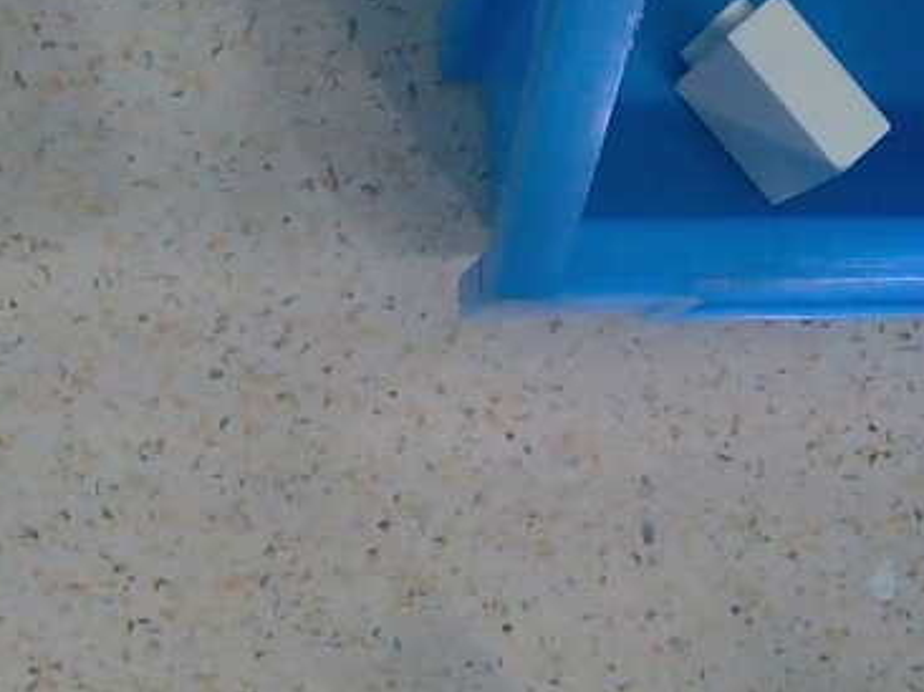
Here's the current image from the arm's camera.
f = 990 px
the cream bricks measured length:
4.3 centimetres
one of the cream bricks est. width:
3.0 centimetres
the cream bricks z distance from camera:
20.8 centimetres
